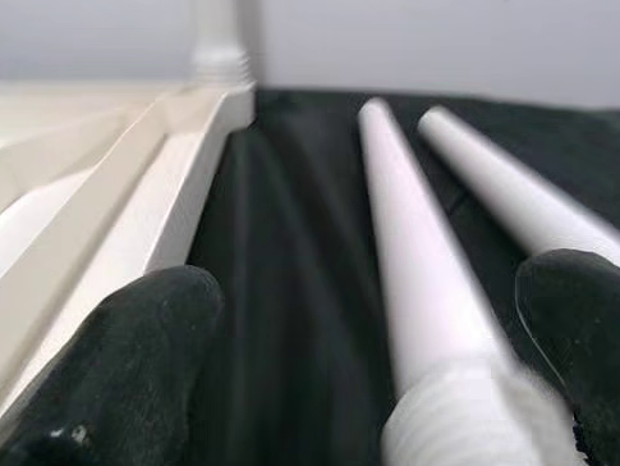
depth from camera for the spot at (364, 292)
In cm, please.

Approximately 21.9 cm.

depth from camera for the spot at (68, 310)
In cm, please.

Approximately 20.2 cm.

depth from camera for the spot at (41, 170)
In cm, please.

Approximately 32.1 cm.

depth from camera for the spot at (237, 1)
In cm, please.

Approximately 44.8 cm.

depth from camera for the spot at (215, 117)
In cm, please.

Approximately 38.9 cm.

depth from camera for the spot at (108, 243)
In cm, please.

Approximately 24.9 cm.

